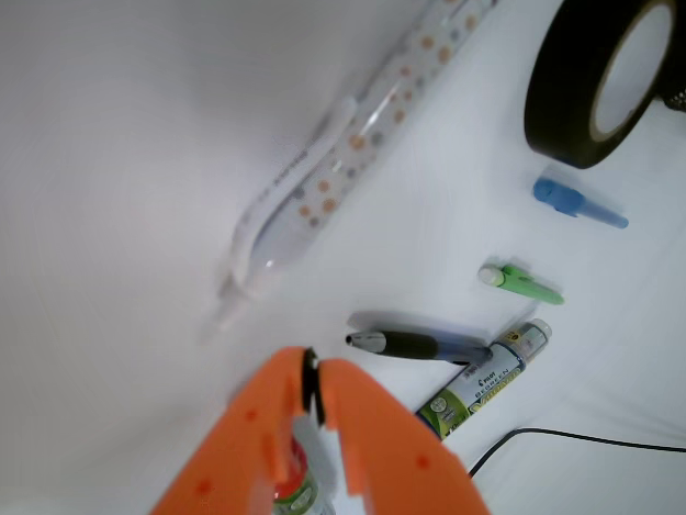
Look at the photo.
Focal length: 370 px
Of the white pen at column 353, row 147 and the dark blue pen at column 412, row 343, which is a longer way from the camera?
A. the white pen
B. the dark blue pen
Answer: B. the dark blue pen
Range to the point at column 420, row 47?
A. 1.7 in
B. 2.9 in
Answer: B. 2.9 in
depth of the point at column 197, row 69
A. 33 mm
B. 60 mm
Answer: B. 60 mm
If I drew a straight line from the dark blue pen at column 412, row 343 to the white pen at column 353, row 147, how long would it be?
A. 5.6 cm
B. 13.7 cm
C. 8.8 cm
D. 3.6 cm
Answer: C. 8.8 cm
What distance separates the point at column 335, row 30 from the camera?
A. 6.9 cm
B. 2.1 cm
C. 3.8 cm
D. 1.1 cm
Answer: A. 6.9 cm
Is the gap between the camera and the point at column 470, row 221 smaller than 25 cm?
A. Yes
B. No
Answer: A. Yes
